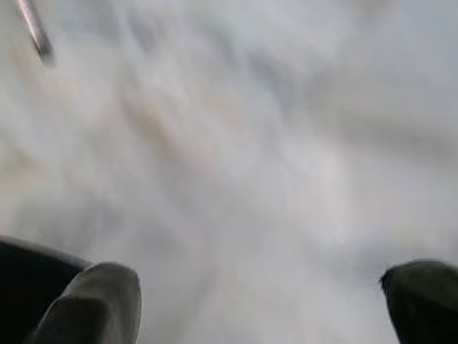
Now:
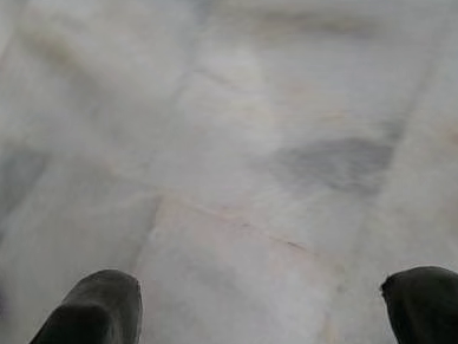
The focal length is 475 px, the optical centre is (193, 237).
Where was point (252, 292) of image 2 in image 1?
out of view
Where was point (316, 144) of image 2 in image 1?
[378, 246]
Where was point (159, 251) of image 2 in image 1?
[208, 319]
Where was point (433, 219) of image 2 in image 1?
out of view
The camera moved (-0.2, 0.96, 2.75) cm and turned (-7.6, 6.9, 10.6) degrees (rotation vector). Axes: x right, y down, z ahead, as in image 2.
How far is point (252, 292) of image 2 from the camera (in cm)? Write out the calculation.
Same point in image 1: out of view, so can't triangulate
Estimated depth ≈ 61.4 cm
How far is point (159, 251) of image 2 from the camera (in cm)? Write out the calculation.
Same point in image 1: (208, 319)
Lens distortion: small
Without the rotation = (208, 319) rotated by (7.6, -6.9, -10.6) degrees = (160, 257)
Shift in y = 257 - 251 = 6 px, too small to triangulate
Estimated depth ≈ 63.3 cm
